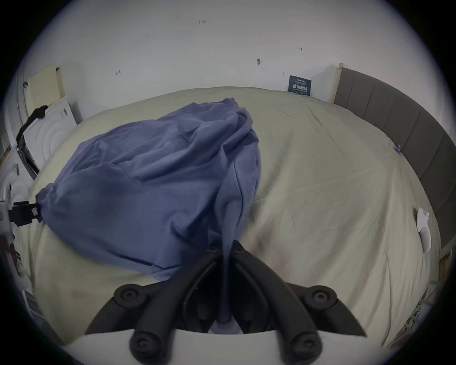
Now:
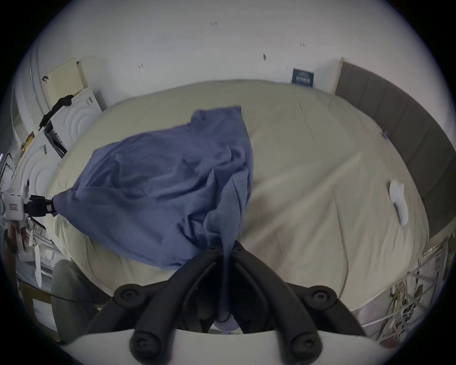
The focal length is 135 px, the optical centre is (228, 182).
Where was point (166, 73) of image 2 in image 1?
[145, 81]
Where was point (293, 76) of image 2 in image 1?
[290, 84]
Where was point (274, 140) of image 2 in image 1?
[312, 179]
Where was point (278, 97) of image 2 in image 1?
[285, 107]
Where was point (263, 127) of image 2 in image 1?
[288, 155]
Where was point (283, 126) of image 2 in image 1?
[313, 151]
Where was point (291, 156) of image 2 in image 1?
[341, 209]
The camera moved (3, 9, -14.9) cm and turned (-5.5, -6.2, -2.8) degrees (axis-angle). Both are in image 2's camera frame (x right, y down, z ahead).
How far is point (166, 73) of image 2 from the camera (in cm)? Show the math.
Same point in image 1: (145, 81)
Lens distortion: too large to triangulate
Depth ≈ 75.8 cm
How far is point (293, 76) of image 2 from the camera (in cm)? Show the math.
Same point in image 1: (290, 84)
Lens distortion: too large to triangulate
Depth ≈ 72.4 cm
